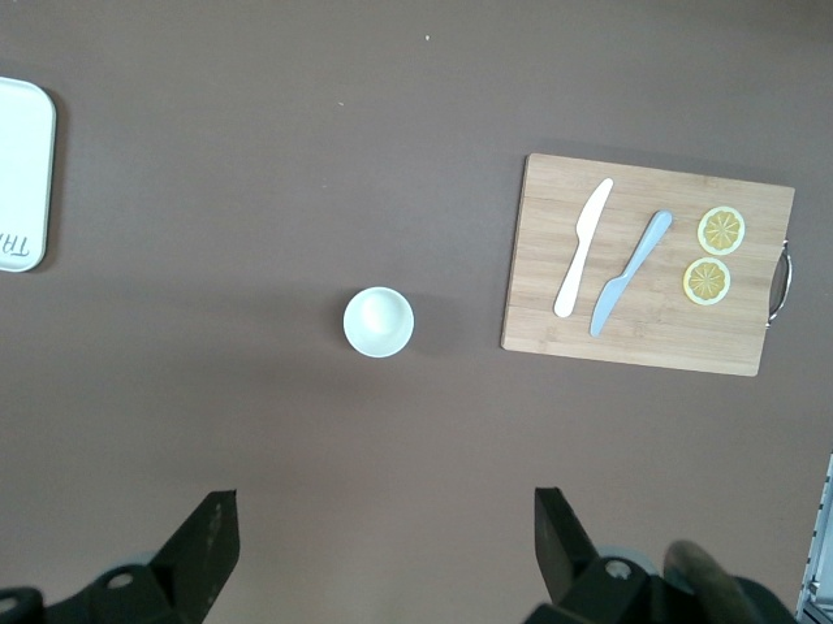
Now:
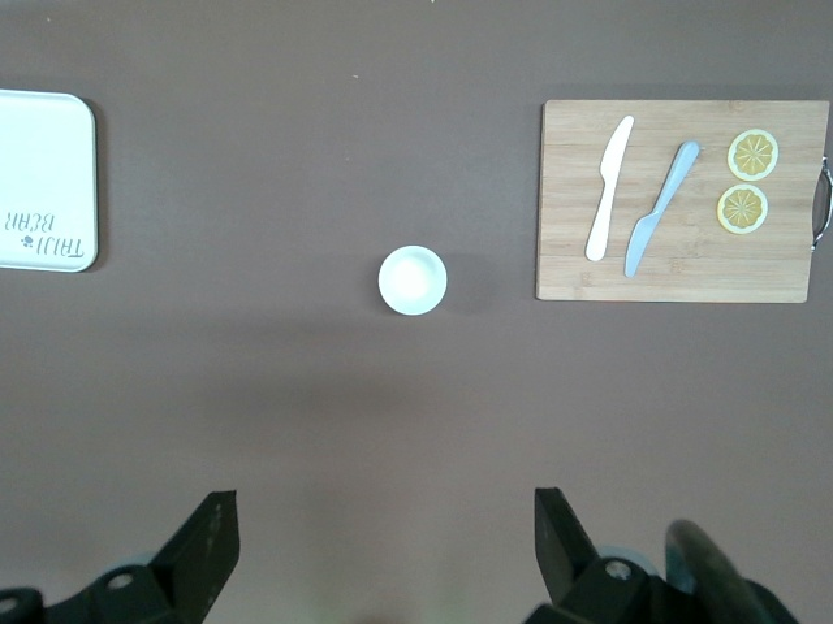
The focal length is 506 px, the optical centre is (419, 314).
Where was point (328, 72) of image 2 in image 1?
[313, 96]
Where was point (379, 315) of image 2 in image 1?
[343, 350]
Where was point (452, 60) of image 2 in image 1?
[441, 100]
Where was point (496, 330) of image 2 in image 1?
[458, 375]
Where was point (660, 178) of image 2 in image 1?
[632, 243]
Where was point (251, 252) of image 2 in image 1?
[213, 271]
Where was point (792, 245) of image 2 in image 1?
[748, 320]
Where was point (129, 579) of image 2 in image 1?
on the gripper
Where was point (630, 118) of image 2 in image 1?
[610, 181]
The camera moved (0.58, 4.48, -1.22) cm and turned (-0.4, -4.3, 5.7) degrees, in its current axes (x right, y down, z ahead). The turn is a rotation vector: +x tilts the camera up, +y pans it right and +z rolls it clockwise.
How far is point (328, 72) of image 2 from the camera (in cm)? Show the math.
Match in image 1: (313, 96)
Lens distortion: small
Without the rotation = (313, 96) rotated by (0.4, 4.3, -5.7) degrees = (331, 105)
Disparity in y = 105 - 72 = 33 px
Pixels from centre = 105 - 314 = -209 px
Depth = (focal length × move down - pixels from centre × move ahead) / disparity = (506 × 4.48 - (-209) × (-1.22)) / 33 = (2266.88 - 254.98) / 33 = 2011.9 / 33 = 61.0 cm
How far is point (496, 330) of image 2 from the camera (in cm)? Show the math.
Match in image 1: (458, 375)
Lens distortion: small
Without the rotation = (458, 375) rotated by (0.4, 4.3, -5.7) degrees = (502, 366)
Disparity in y = 366 - 330 = 36 px
Pixels from centre = 366 - 314 = 52 px
Depth = (focal length × move down - pixels from centre × move ahead) / disparity = (506 × 4.48 - 52 × (-1.22)) / 36 = (2266.88 - (-63.44)) / 36 = 2330.32 / 36 = 64.7 cm
